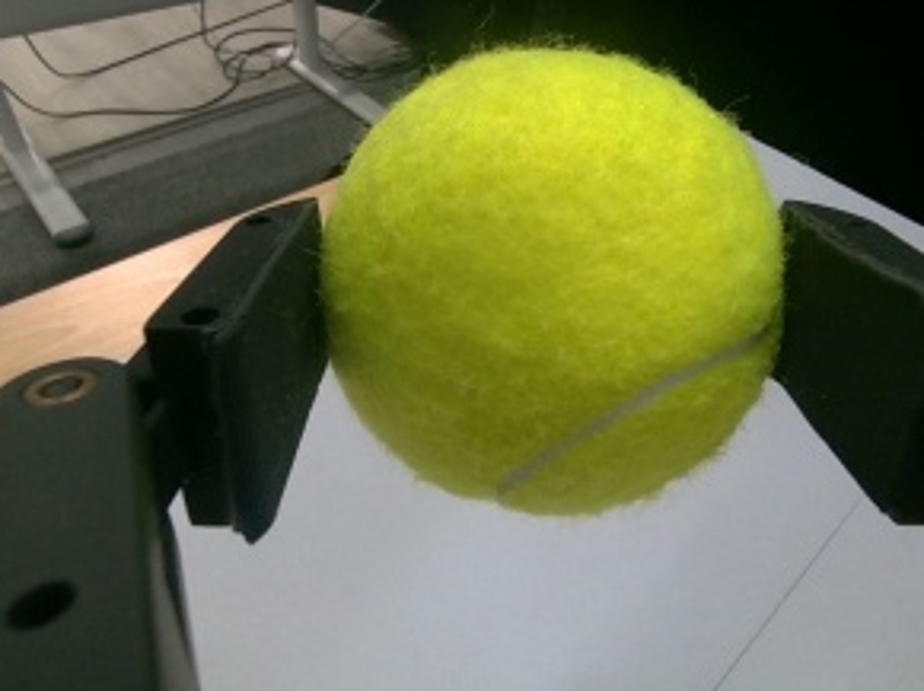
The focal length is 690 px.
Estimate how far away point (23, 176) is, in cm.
147.8
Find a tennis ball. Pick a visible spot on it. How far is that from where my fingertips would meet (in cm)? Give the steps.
Where the fingertips would meet: pixel (533, 278), depth: about 10.8 cm
Tennis ball: pixel (552, 269), depth: about 8.8 cm
Ahead = object depth - fingertip depth = 8.8 - 10.8 = -2.0 cm
Right of the fingertips: about 0.2 cm
Down from the fingertips: about 0.0 cm
Straight-line distance = sqrt(ahead^2 + right^2 + down^2) = sqrt((-2.0)^2 + 0.2^2 + 0.0^2) = 2.0 cm
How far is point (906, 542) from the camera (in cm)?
32.4
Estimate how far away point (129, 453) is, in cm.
6.3
